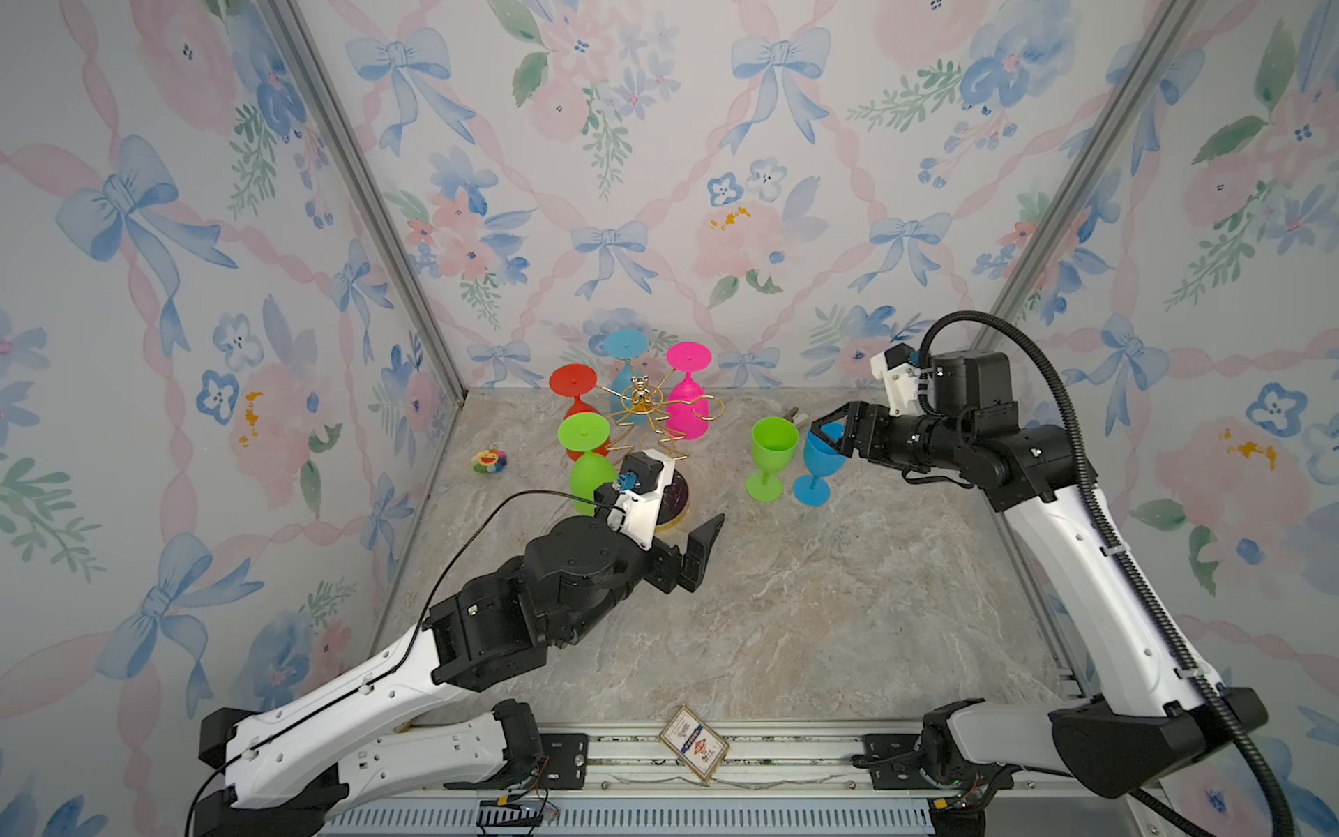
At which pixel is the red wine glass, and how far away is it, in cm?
(575, 380), 82.7 cm
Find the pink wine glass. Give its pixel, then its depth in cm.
(687, 402), 81.3 cm
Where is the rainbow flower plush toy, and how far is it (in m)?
(487, 460), 1.085 m
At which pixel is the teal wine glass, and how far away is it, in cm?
(625, 345), 88.1 cm
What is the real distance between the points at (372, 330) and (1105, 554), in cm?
106.2
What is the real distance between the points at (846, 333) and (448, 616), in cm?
99.2
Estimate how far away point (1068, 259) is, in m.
0.921
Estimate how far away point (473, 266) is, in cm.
101.8
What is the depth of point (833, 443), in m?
0.636
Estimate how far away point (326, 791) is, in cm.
48.6
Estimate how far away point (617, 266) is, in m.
1.025
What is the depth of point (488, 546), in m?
0.982
